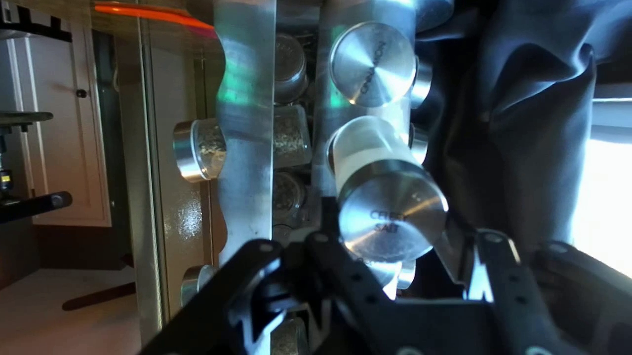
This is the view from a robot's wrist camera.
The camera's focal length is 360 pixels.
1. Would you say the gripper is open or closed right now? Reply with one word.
Open
2. Does the tilted salt jar near (x=386, y=190) lie beyond 0.08 m of the camera? Write 1 for yes and 0 for no.
1
3. camera to the spot at pixel (x=186, y=42) distance pls
about 0.5 m
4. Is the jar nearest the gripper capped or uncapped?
Capped with a metal lid
5. I want to know how far the spot at pixel (x=114, y=311) is from the camera.
about 2.5 m
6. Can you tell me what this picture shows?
A dark gripper reaches toward a metal-lidded salt jar beside a metal rack of spice jars, with a pale cabinet door in the background and shiny dark fabric to the right.
7. Please tell me the depth of the spot at pixel (x=35, y=331) as seen from the camera.
about 2.3 m
